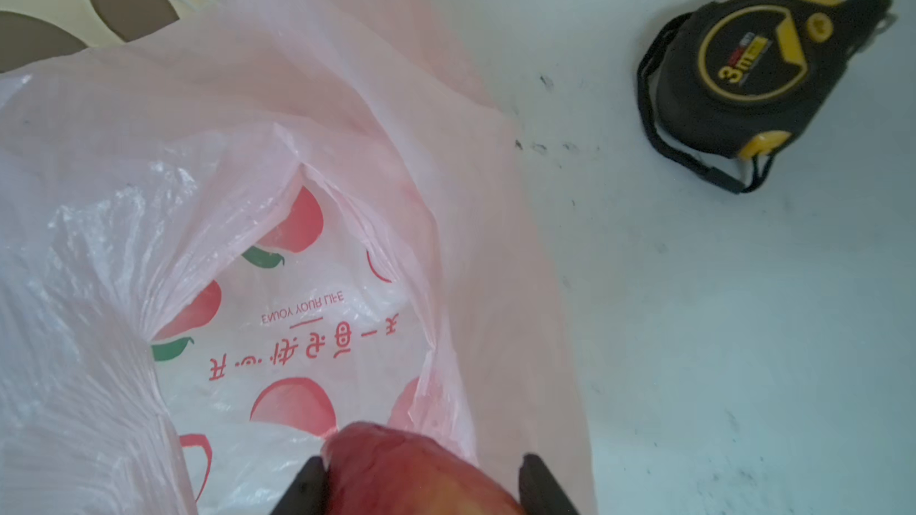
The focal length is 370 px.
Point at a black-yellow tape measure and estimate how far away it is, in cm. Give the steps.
Position in the image: (751, 57)
Edges: (695, 11), (817, 109)
Span in pixels = sqrt((817 - 695)**2 + (109 - 11)**2) = 156 px
Actual span ~ 6.2 cm
Distance = focal length * actual span / span in pixels = 370 * 6.2 / 156 = 14.7 cm
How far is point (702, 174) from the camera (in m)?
0.18
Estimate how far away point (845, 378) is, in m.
0.15
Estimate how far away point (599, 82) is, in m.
0.21
